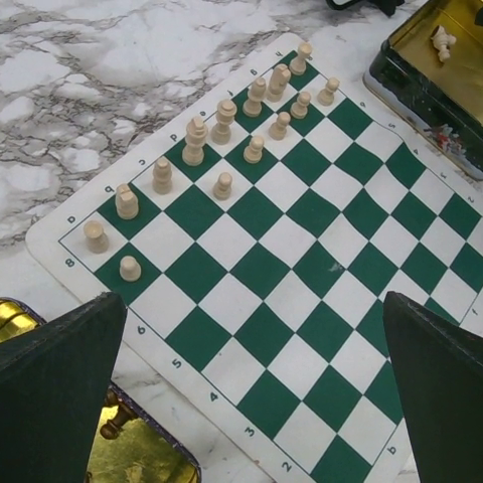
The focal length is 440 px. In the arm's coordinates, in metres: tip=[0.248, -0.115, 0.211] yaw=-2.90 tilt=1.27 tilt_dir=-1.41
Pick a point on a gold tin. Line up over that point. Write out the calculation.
Gold tin: pixel (137, 455)
Spot straight below the gripper: (202, 368)
Error right in the image ≈ -0.042 m
Error up in the image ≈ -0.058 m
Image right, in the arm's axes = (cos(yaw), sin(yaw)) = (cos(-2.90), sin(-2.90)) = (-0.971, -0.239)
Image up, in the arm's axes = (-sin(yaw), cos(yaw)) = (0.239, -0.971)
Move = error right × image right + error up × image up = -0.042 × (-0.971, -0.239) + (-0.058) × (0.239, -0.971) = (0.027, 0.066) m
New position = tip + move = (0.248, -0.115) + (0.027, 0.066) = (0.275, -0.049) m
Distance to move = √(0.027² + 0.066²) = 0.071 m
Already lined up (within 0.02 m)? 0.071 ≥ 0.02, so no
